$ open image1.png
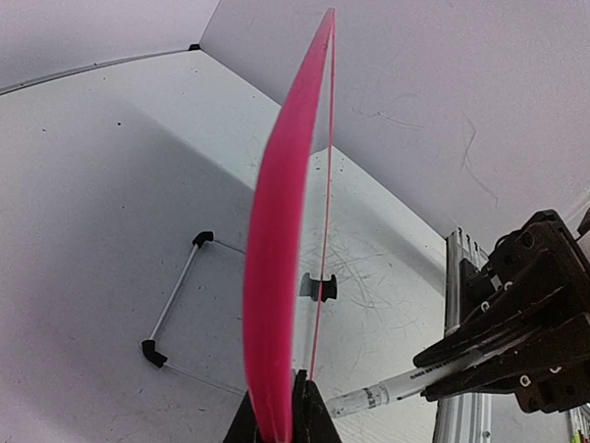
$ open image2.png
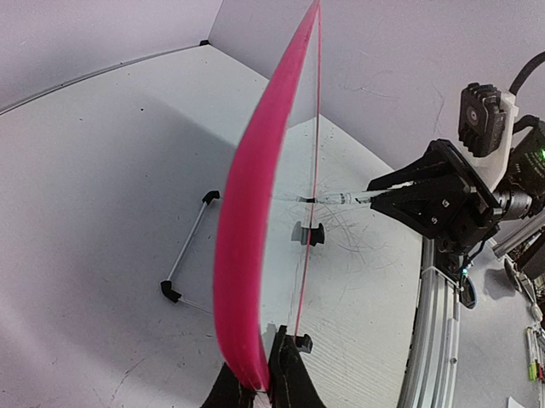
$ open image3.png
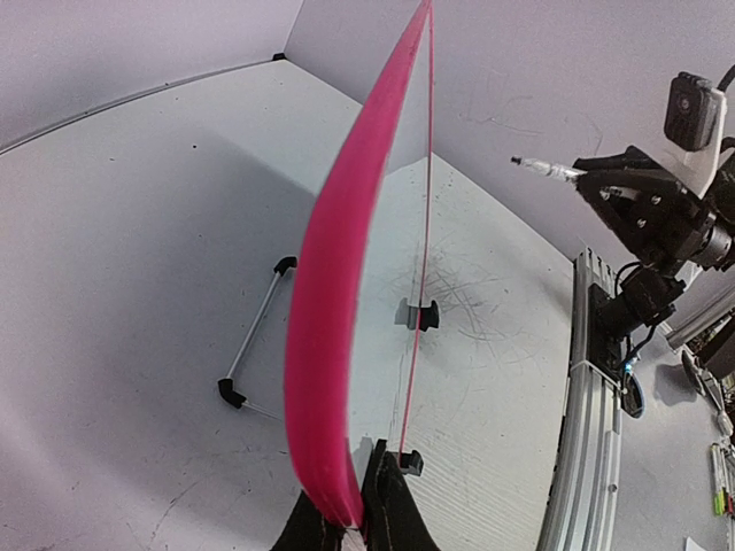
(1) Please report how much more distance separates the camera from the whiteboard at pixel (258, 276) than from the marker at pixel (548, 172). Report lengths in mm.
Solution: 137 mm
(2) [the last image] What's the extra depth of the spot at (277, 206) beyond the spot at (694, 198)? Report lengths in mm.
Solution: 226 mm
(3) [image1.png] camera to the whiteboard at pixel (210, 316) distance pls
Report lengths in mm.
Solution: 316 mm
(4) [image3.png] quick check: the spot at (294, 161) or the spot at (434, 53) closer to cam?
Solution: the spot at (294, 161)
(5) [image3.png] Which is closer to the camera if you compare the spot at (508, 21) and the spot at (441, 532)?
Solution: the spot at (441, 532)
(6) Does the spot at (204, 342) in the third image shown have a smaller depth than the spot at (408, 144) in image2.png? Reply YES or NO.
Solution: YES
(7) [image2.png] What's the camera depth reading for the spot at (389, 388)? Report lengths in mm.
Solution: 301 mm
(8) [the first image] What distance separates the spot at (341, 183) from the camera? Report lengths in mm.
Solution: 633 mm
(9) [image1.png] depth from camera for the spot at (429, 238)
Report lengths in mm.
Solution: 689 mm
